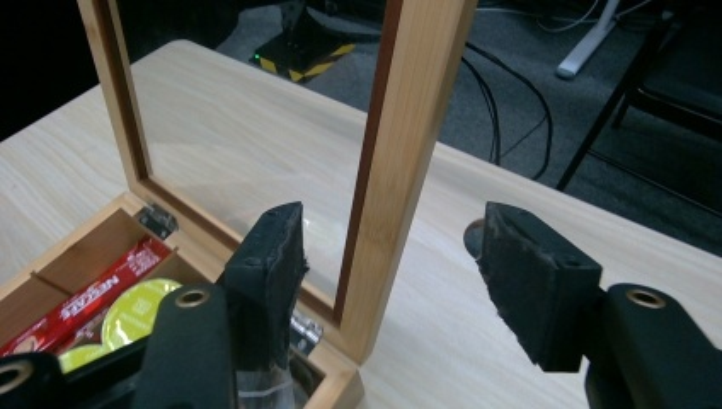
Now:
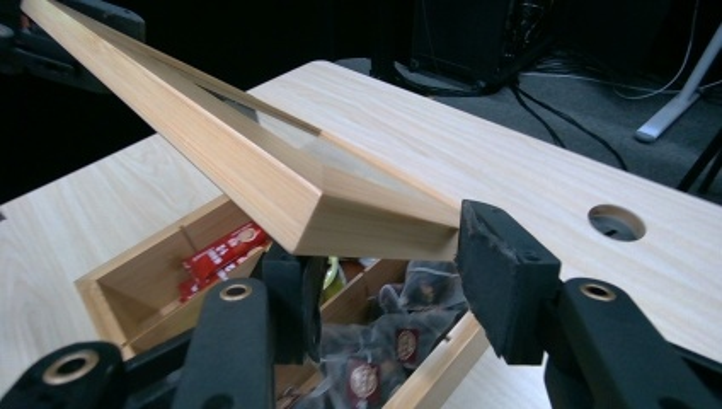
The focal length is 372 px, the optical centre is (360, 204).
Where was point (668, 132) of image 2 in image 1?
[586, 65]
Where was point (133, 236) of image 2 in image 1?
out of view
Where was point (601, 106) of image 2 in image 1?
[525, 42]
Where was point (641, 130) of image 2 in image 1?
[561, 66]
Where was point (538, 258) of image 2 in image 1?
on the gripper
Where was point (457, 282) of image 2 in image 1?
[272, 396]
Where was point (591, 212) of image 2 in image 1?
[469, 228]
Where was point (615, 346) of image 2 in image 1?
on the gripper
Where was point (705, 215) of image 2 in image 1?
[582, 220]
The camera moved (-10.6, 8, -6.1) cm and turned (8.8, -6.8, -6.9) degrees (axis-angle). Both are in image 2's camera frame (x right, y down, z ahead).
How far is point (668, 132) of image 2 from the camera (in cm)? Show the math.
In image 1: (586, 65)
Lens distortion: small
Corrected for the turn = (586, 65) rotated by (-8.8, 6.8, 6.9) degrees = (653, 150)
Disparity in y = 150 - 132 = 18 px
Pixels from centre = 150 - 204 = -54 px
Depth = (focal length * move down - pixels from centre * move ahead) / disparity = (372 * 8 - (-54) * (-6.1)) / 18 = (2976 - 329.4) / 18 = 2646.6 / 18 = 147.0 cm
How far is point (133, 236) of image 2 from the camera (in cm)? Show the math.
In image 1: out of view, so can't triangulate
Depth by eye: about 39.9 cm
